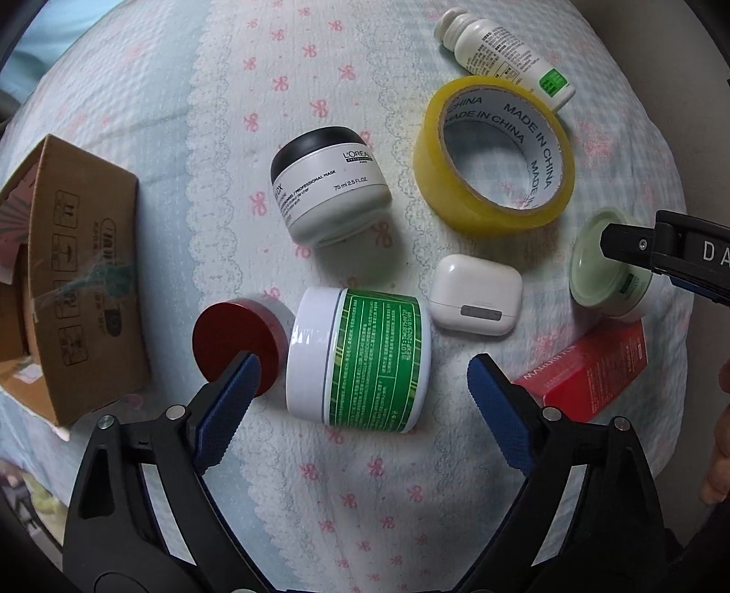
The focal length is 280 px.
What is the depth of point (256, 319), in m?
0.127
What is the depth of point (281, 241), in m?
0.163
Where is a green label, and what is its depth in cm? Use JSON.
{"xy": [359, 360], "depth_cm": 10.3}
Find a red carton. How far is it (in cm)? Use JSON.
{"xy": [589, 375], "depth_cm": 12.1}
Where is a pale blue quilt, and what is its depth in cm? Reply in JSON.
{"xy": [346, 55], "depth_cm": 16.0}
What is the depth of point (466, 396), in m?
0.160
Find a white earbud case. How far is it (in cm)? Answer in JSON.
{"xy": [475, 302], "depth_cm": 14.7}
